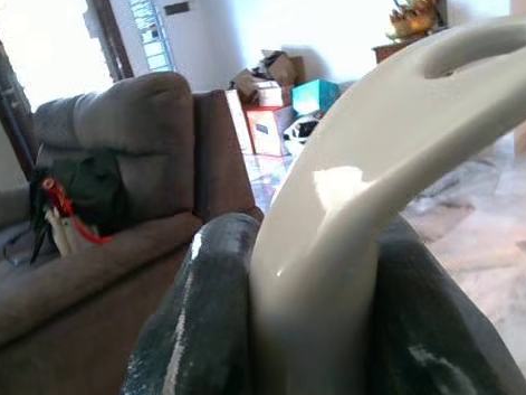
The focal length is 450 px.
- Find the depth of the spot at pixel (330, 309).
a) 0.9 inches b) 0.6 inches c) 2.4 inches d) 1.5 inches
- c
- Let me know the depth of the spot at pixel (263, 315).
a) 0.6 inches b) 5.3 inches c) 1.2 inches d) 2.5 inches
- d
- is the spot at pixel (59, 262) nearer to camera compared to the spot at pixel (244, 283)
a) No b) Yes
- a
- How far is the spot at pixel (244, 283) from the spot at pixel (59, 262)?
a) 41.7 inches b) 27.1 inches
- a
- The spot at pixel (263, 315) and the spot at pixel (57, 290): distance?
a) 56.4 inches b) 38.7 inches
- b
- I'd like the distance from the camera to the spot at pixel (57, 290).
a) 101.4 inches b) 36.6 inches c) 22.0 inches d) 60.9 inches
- b
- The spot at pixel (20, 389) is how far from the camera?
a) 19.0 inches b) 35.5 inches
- b
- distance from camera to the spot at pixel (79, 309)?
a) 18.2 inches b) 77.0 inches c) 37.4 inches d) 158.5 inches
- c
